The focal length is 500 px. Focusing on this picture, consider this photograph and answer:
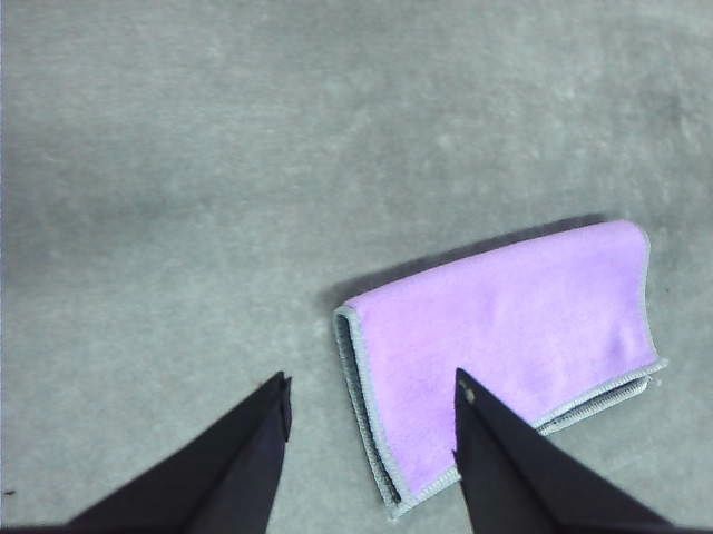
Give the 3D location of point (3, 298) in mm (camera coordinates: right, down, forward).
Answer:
(-160, 14, 221)

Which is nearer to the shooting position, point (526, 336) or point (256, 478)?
point (256, 478)

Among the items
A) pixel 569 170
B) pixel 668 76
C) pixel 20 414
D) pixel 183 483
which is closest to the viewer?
pixel 183 483

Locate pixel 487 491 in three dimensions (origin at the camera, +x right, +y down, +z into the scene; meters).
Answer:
(0.022, 0.043, 0.097)

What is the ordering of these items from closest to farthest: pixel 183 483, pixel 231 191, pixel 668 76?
1. pixel 183 483
2. pixel 231 191
3. pixel 668 76

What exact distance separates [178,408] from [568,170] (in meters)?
0.305

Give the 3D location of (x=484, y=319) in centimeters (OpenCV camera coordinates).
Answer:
(6.9, 3.3, 31.0)

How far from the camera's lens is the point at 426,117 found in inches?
12.79

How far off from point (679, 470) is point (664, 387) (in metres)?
0.064

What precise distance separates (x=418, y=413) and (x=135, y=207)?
18.1cm

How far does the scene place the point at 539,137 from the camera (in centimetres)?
36.5

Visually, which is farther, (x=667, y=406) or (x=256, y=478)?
(x=667, y=406)

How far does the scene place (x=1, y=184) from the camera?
0.224 m

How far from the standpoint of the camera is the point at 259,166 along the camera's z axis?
0.275 metres

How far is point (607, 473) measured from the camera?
36.1 centimetres

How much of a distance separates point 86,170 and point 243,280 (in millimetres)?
89

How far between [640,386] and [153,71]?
14.83 inches

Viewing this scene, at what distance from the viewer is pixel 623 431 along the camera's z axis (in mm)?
373

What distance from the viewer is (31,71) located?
0.767 ft

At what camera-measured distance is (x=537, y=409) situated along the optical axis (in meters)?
0.329

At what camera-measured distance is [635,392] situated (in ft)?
1.219

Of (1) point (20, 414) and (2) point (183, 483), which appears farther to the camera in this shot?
(1) point (20, 414)

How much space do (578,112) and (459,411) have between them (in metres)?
0.339
